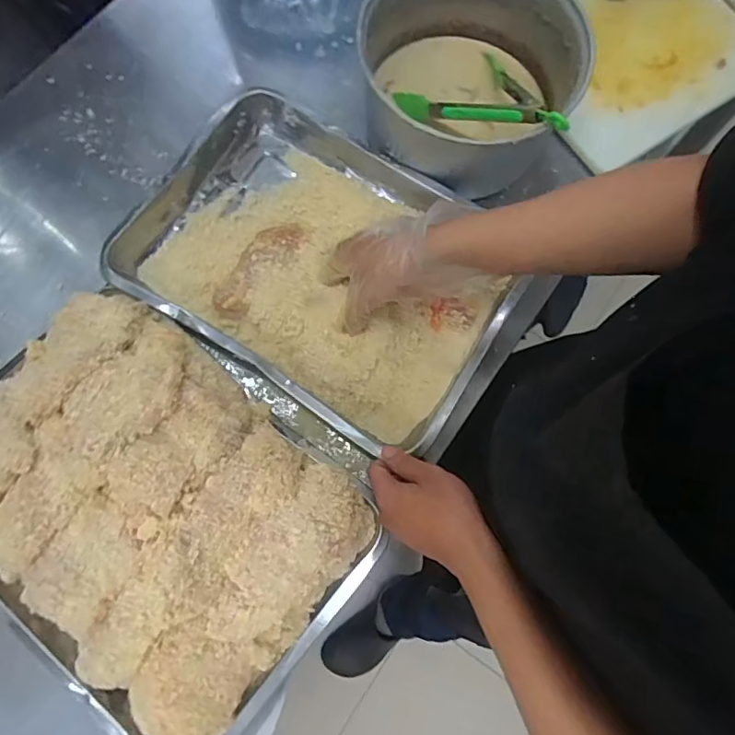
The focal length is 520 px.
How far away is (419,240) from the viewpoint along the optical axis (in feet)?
1.41

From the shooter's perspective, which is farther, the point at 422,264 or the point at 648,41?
the point at 648,41

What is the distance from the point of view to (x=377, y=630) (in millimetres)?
1171

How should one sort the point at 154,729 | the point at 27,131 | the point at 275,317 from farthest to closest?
the point at 27,131 → the point at 275,317 → the point at 154,729

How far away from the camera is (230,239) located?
0.57m

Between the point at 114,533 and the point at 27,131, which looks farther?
the point at 27,131

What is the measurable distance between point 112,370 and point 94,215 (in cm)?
23.9

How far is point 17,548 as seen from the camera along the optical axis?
424 millimetres

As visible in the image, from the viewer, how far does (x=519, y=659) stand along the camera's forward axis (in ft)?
1.11

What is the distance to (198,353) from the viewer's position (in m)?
0.49

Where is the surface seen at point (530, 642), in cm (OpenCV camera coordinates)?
(10.6, 17.9, 33.6)

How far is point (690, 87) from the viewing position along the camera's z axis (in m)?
0.65

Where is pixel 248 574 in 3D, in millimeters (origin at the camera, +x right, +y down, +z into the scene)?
(-96, 166, 414)

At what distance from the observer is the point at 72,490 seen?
438 mm

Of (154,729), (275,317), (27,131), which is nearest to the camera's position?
(154,729)

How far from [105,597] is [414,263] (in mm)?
375

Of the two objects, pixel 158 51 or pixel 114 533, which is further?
pixel 158 51

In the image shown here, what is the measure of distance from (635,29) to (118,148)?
2.115 ft

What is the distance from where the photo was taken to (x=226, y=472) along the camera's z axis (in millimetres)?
431

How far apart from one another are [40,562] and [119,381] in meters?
0.16

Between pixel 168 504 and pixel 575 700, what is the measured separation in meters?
0.32

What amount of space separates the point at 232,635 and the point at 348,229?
412 millimetres

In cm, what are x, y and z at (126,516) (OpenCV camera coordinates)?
(-19.8, 12.2, 42.4)
